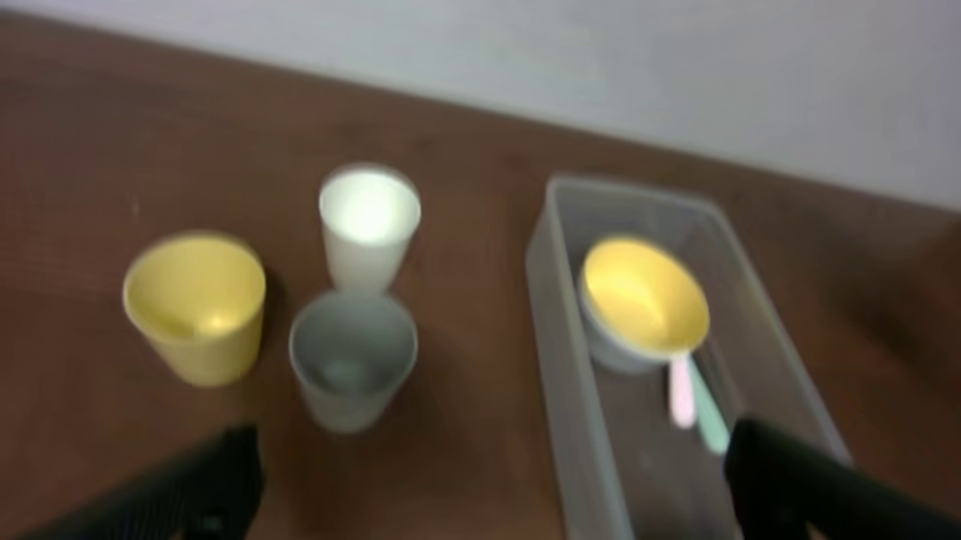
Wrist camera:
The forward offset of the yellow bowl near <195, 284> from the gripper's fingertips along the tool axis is 22.1 cm.
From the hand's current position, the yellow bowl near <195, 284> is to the left.
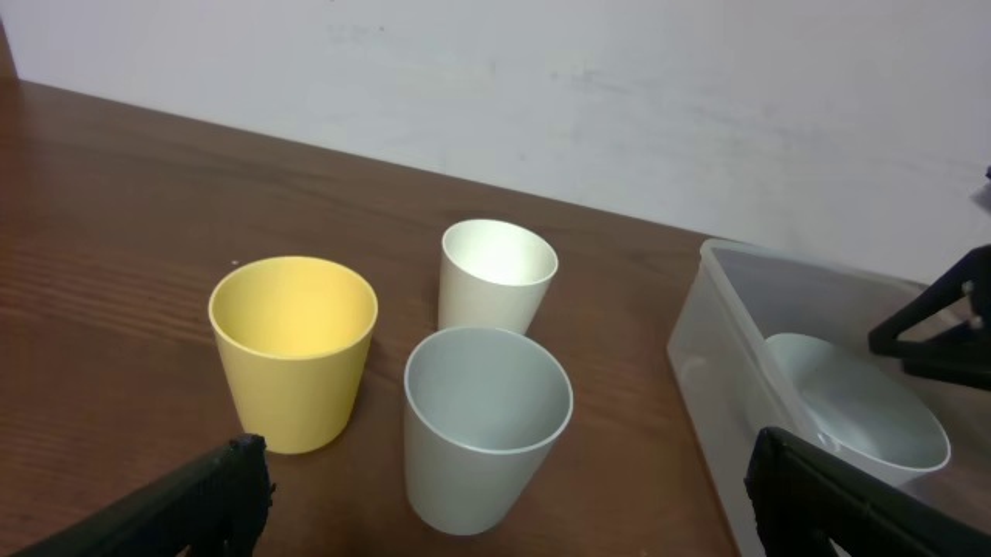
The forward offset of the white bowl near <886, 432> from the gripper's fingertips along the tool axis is 18.9 cm.
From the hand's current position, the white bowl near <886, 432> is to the right.
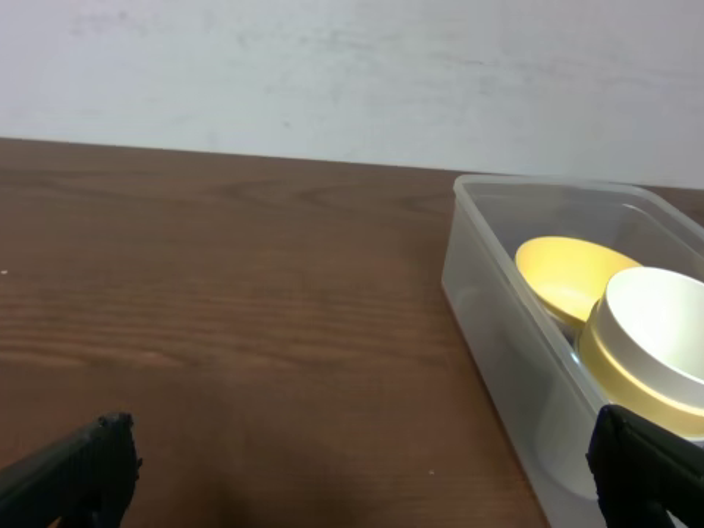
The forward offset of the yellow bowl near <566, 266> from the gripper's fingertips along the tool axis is 27.3 cm.
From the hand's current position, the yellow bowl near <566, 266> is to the right.
